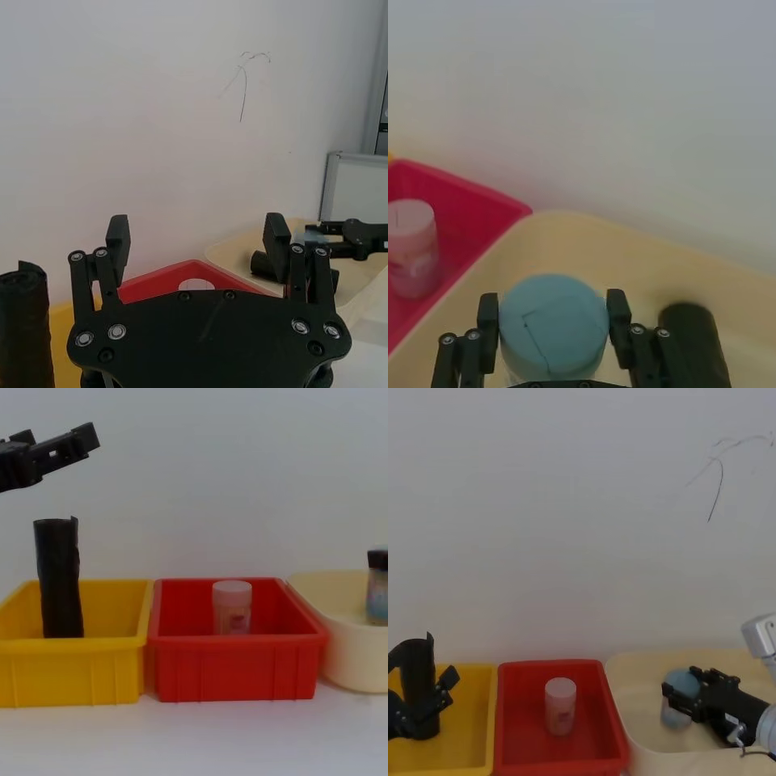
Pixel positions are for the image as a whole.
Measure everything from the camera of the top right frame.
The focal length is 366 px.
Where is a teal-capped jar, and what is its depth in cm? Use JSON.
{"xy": [552, 325], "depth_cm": 15.9}
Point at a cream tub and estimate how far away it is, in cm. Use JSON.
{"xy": [628, 249], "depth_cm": 32.8}
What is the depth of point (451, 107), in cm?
42.1
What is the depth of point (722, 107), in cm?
29.0
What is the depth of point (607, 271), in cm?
34.7
